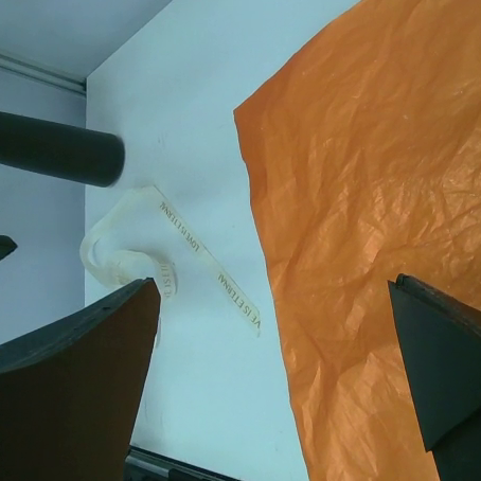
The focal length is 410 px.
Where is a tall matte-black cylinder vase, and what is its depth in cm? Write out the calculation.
Pixel: (59, 150)
Opposite edges: (42, 173), (52, 122)
Span in pixels = √((52 - 42)² + (173 - 122)²) = 52 px
Physical span ≈ 8.2 cm
Depth = focal length × physical span / span in pixels = 410 × 8.2 / 52 = 64.7 cm
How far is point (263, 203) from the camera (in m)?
0.486
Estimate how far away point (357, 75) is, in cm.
41.5
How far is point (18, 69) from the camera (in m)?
0.807
